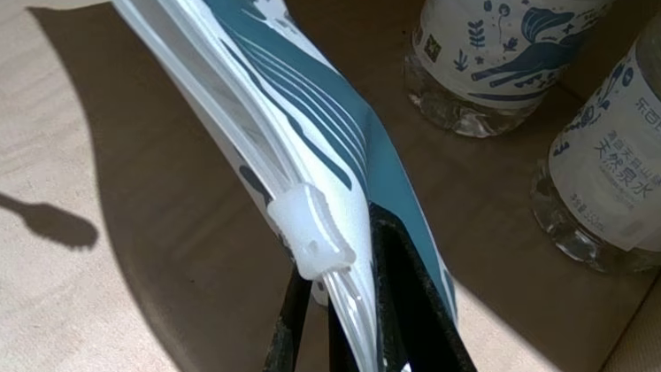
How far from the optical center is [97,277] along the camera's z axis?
0.197 meters

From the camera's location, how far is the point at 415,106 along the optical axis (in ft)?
0.953

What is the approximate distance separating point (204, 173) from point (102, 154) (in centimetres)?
4.2

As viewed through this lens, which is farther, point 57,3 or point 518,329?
point 57,3

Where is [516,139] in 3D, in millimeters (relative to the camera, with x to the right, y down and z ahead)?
(92, -23, 293)

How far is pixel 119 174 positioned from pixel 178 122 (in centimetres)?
3.7

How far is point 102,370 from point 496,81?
193 millimetres

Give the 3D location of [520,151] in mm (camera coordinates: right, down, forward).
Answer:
(93, -16, 289)

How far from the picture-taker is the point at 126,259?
203 millimetres

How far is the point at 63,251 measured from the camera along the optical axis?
0.653 feet

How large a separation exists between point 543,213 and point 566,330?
0.053 m

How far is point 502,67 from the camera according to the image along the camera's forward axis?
24.5cm

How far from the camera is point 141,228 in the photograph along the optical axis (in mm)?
212

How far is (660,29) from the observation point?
202 mm

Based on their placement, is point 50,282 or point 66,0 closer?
point 50,282

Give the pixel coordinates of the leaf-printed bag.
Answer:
[257, 32]

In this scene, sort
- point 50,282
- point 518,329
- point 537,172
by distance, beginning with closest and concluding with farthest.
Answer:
point 50,282 → point 518,329 → point 537,172

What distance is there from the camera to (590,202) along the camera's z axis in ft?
0.753
